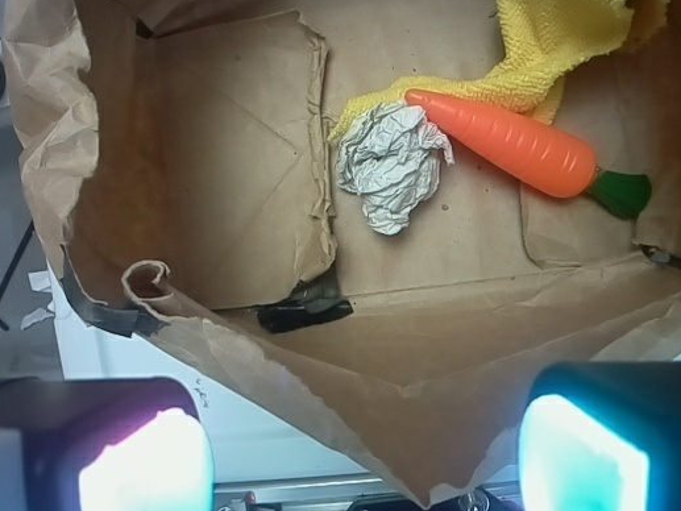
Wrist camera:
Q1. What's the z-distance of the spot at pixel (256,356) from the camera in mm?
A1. The spot at pixel (256,356) has a depth from the camera of 107 mm.

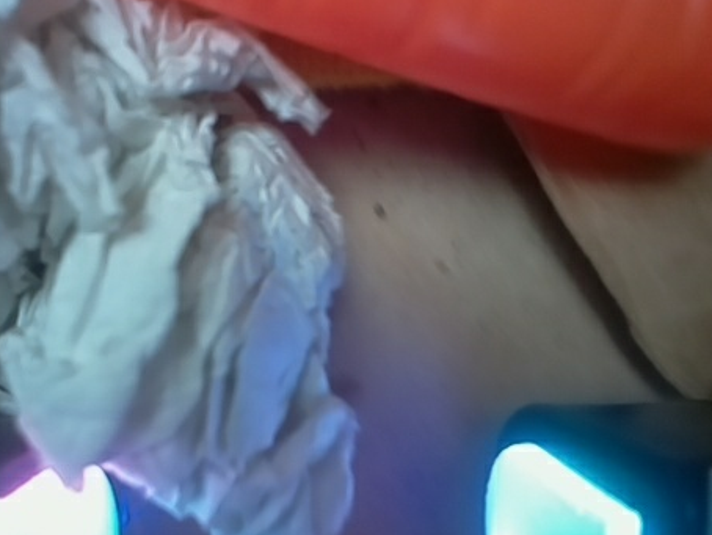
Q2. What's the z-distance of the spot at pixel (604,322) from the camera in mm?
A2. The spot at pixel (604,322) has a depth from the camera of 81 mm.

